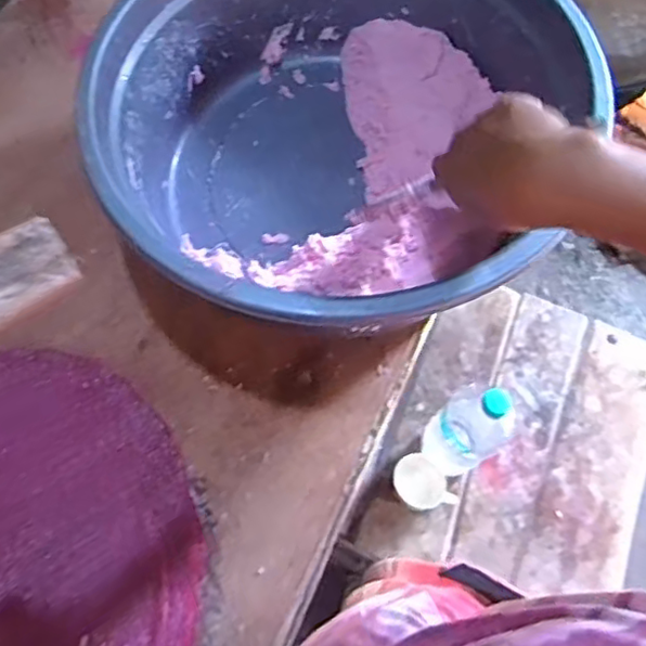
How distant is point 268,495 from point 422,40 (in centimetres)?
45.2

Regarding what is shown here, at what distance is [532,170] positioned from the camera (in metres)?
0.36

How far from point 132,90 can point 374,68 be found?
9.99 inches

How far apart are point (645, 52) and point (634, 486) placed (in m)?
0.90

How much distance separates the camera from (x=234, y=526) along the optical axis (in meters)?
0.56

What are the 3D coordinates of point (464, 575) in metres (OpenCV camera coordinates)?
(0.104, 0.178, 0.579)

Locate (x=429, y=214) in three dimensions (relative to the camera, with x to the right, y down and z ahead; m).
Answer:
(0.091, -0.099, 0.563)

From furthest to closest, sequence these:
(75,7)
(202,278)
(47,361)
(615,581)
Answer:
(615,581)
(75,7)
(47,361)
(202,278)

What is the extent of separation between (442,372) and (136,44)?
865mm

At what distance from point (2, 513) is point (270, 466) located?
217 mm

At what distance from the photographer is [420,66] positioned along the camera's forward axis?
62.2 cm

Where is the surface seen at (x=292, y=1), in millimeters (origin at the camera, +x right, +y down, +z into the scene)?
(-31, -348, 639)

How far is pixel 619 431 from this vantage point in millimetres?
1228

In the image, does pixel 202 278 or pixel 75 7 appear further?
pixel 75 7

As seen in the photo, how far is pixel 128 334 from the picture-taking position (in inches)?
23.76

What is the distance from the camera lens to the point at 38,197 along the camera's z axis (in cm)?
65.4

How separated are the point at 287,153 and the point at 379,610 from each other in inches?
15.98

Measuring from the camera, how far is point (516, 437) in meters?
1.22

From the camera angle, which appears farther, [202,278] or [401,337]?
[401,337]

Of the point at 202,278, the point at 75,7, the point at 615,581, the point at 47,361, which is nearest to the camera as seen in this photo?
the point at 202,278

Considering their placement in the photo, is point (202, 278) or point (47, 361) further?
point (47, 361)

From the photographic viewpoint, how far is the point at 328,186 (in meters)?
0.67

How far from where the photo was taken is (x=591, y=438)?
4.014 feet
